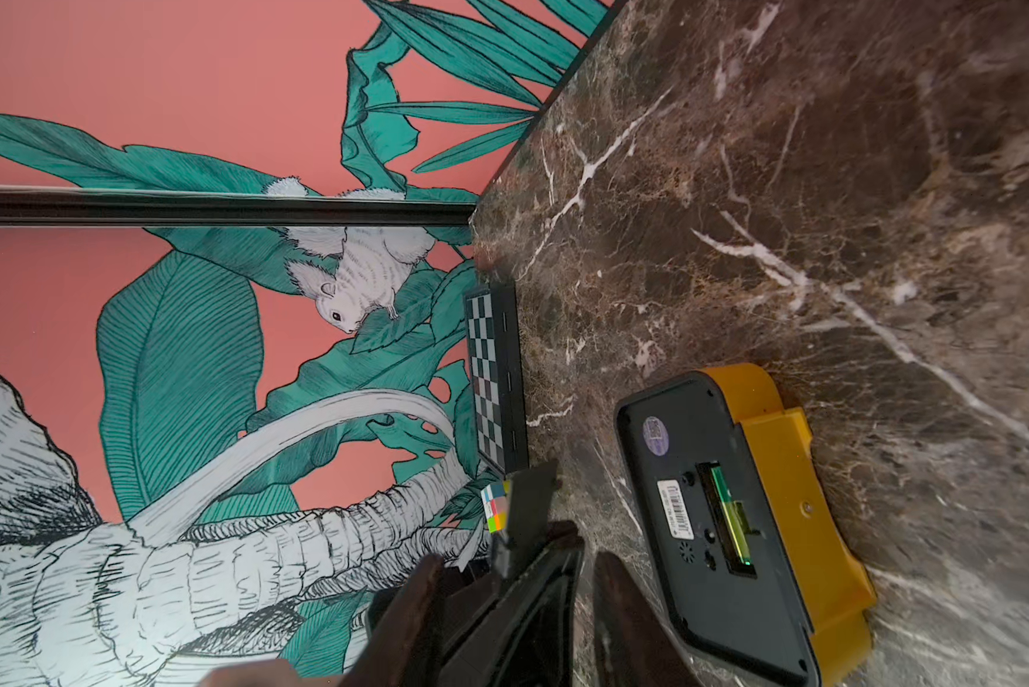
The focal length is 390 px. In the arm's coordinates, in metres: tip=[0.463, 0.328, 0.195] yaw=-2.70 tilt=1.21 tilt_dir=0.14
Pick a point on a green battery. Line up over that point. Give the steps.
Green battery: pixel (732, 518)
Where the gripper would land: (928, 451)
Offset right in the image ~ -0.060 m
Offset up in the image ~ -0.056 m
Image right, in the arm's axes = (cos(yaw), sin(yaw)) = (cos(-2.70), sin(-2.70)) = (-0.904, -0.427)
Image up, in the arm's axes = (-sin(yaw), cos(yaw)) = (0.427, -0.904)
Move = offset right * image right + offset up * image up = -0.060 * (-0.904, -0.427) + (-0.056) * (0.427, -0.904) = (0.030, 0.076) m
New position = tip + move = (0.463, 0.328) + (0.030, 0.076) = (0.493, 0.404) m
Length of the move = sqrt(0.030**2 + 0.076**2) = 0.082 m
Lined up before moving (within 0.02 m)? 0.082 >= 0.02, so no
